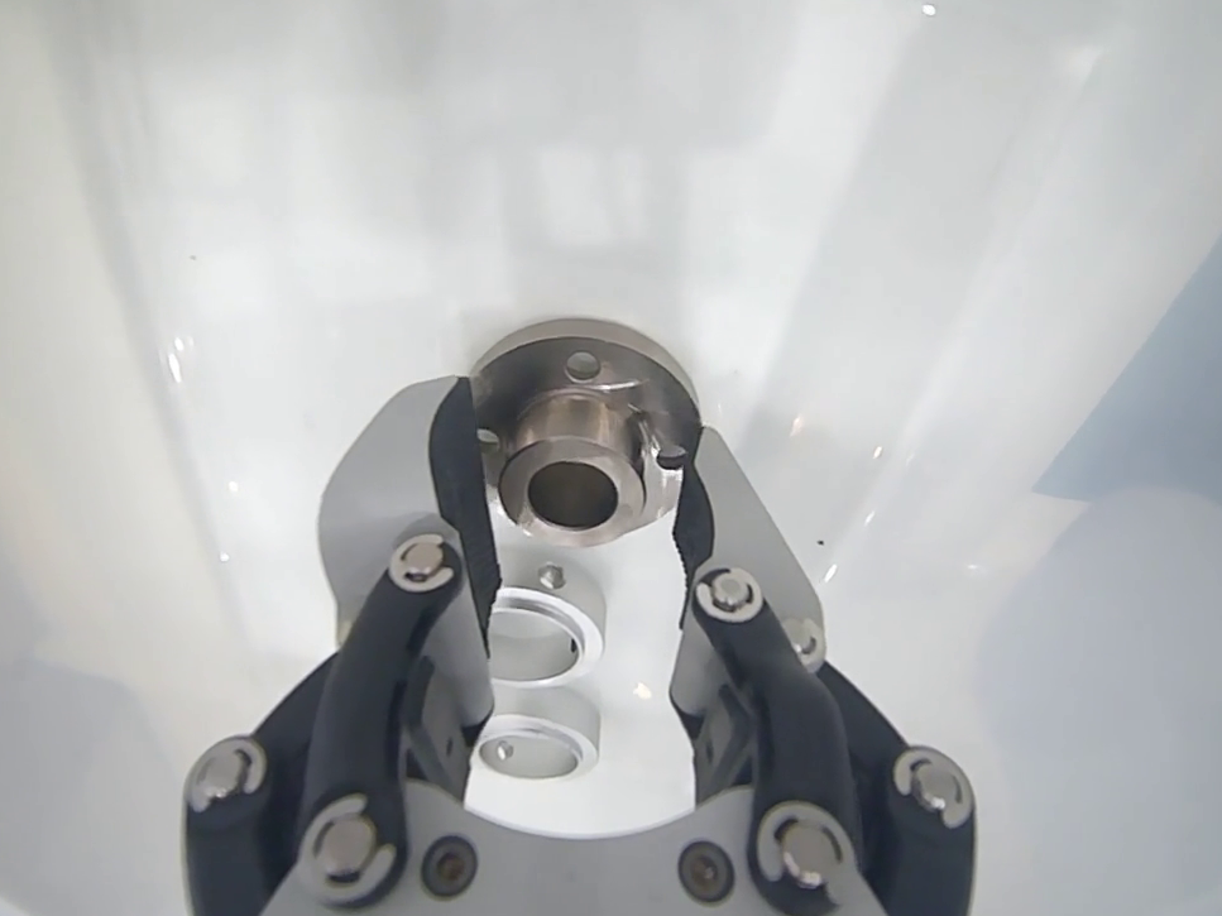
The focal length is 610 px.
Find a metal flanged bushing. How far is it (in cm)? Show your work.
Position in the image: (589, 417)
Endpoints: (572, 320), (607, 541)
Span in the image = sqrt((607 - 572)^2 + (541 - 320)^2) = 224 px
Actual span ≈ 4.8 cm
Distance from the camera = focal length * actual span / span in the image = 610 * 4.8 / 224 = 13.1 cm
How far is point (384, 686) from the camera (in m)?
0.072
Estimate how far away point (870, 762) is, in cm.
7.4
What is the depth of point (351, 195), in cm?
11.3
